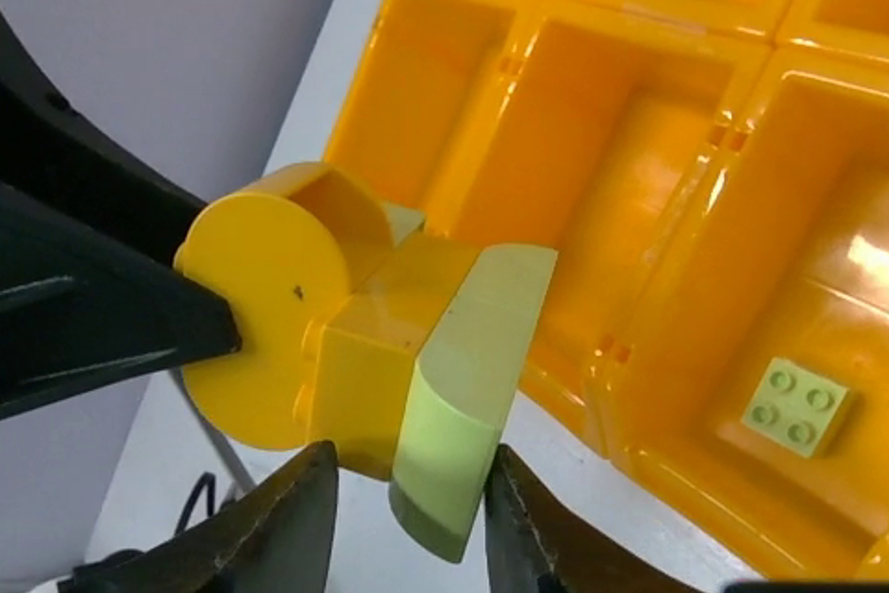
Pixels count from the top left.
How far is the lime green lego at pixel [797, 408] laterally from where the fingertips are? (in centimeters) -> Right 15.1 cm
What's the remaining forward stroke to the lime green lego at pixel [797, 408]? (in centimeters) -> 9.5 cm
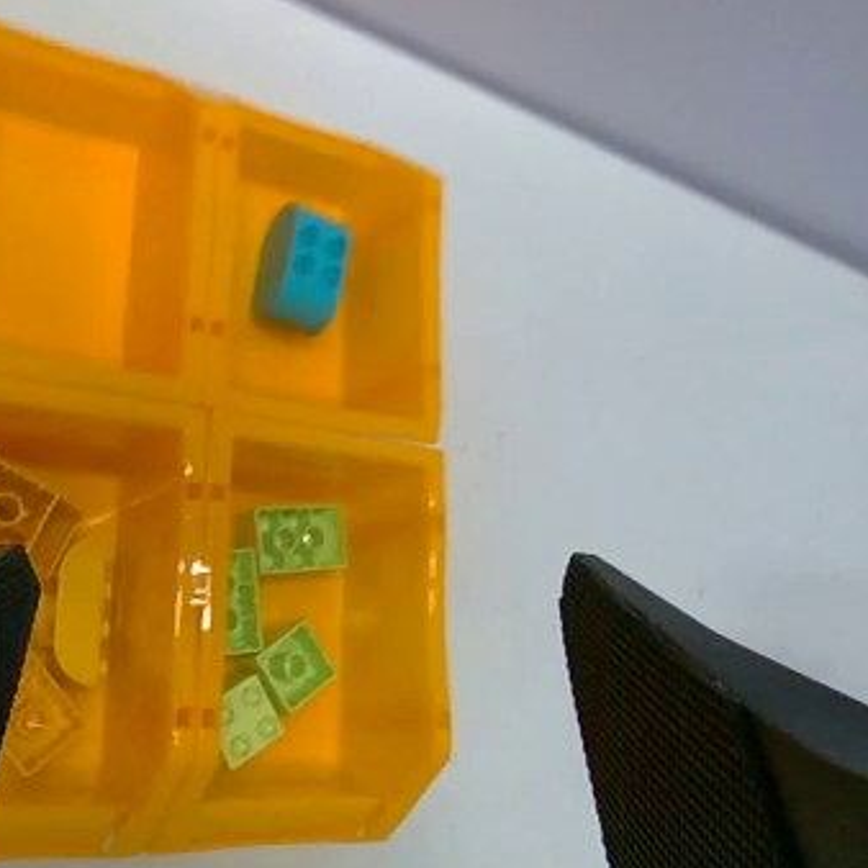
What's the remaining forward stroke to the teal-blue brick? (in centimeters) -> 30.0 cm
